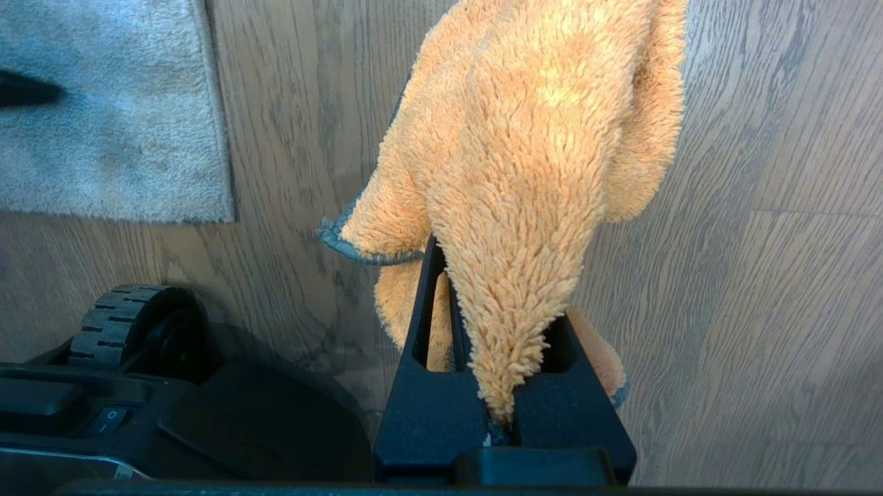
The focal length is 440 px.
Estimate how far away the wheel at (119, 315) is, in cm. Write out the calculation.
Real size ≈ 6.4 cm
Edge pixels: (104, 294), (141, 345)
Size in pixels = √((141 - 104)² + (345 - 294)²) = 63 px
Depth = focal length × real size / size in pixels = 440 × 6.4 / 63 = 44.7 cm
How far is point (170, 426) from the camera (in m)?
0.34
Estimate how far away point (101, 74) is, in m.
0.41
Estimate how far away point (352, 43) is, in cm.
40.3
